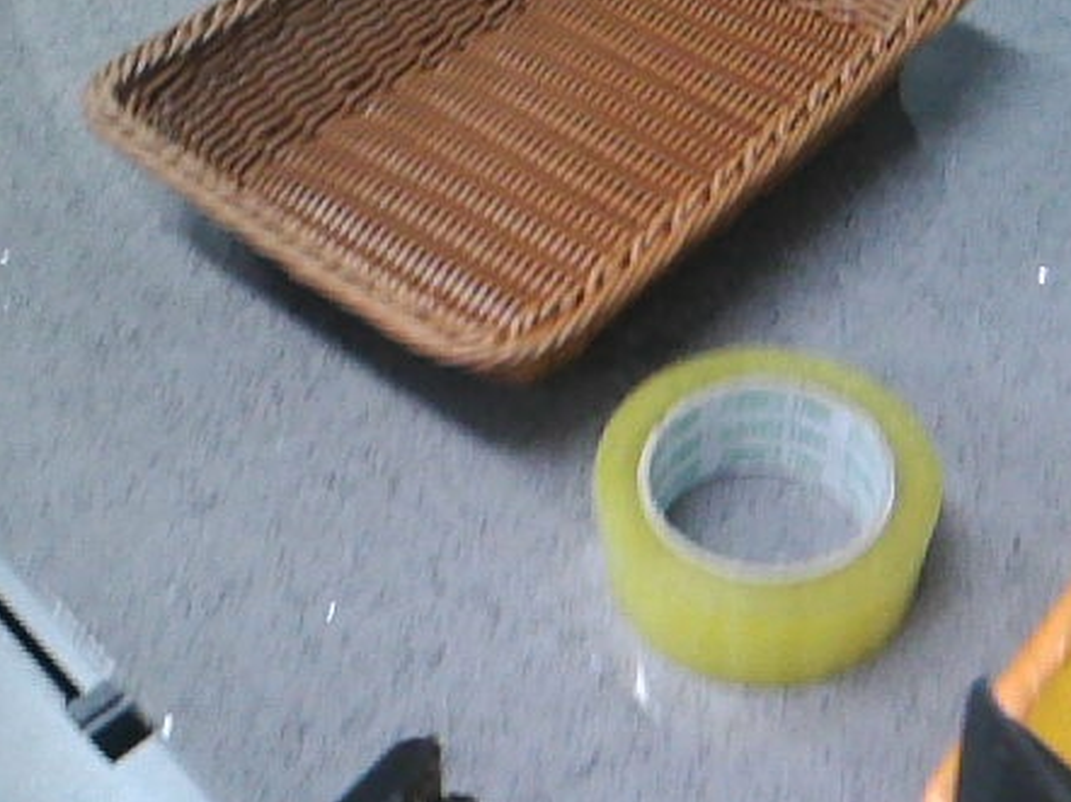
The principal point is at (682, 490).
Prompt: Roughly where is the tape relative to the camera, in cm? Use x right, y down, z forward for the axes and give x, y, z.
Response: 1.8, -2.8, 41.3

